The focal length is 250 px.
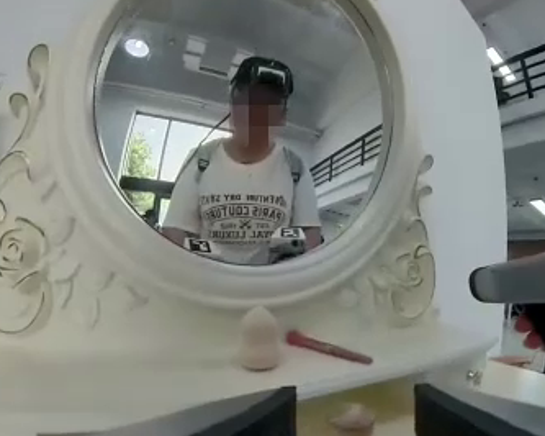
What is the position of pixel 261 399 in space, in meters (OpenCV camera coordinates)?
(-0.008, 0.063, 0.076)

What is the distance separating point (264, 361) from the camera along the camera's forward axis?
0.212m

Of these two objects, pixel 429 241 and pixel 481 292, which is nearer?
pixel 481 292

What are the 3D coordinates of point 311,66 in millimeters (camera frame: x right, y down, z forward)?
(52, -261, 407)

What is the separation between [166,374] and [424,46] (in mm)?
780

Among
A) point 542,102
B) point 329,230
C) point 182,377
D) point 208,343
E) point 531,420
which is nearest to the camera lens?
point 531,420

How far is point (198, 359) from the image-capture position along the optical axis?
0.241 metres

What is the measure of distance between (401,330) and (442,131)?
1.457 feet

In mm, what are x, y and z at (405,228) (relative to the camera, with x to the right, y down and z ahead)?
(214, 12, 367)

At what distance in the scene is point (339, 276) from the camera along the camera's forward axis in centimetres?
31.4

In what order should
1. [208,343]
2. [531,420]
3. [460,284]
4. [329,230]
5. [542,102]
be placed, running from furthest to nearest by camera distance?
1. [542,102]
2. [460,284]
3. [329,230]
4. [208,343]
5. [531,420]

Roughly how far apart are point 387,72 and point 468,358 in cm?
53.4

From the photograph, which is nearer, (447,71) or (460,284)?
(460,284)

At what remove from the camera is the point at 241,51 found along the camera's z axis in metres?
0.372

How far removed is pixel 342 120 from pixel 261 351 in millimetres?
367

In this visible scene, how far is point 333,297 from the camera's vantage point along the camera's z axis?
321mm

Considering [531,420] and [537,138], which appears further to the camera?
[537,138]

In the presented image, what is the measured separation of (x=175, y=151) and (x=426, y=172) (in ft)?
1.358

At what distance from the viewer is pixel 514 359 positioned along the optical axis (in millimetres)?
434

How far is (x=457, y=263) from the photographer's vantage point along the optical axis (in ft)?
1.413

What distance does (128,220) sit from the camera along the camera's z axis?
0.899 feet

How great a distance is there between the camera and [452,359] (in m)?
0.221

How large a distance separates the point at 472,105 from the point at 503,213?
36.8cm
